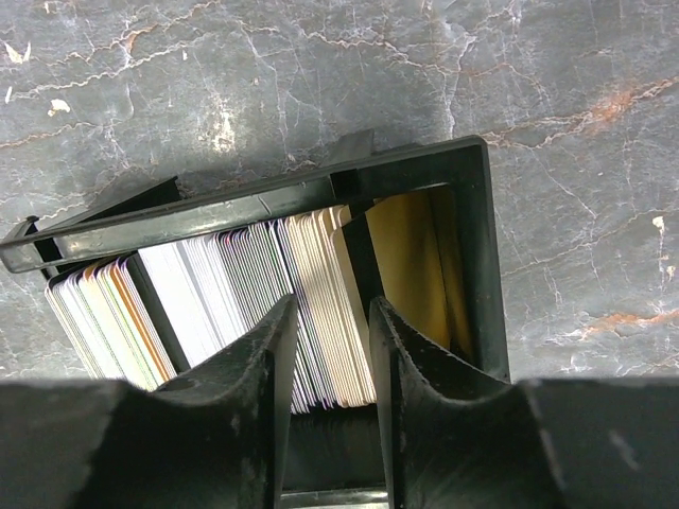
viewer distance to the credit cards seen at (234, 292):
15.0 cm
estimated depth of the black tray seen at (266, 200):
10.4 cm
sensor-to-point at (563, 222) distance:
18.2 cm
